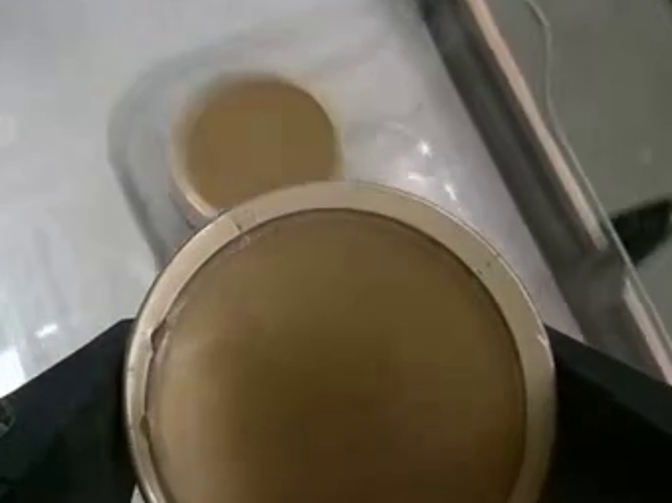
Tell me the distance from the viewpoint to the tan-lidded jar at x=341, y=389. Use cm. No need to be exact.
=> 9
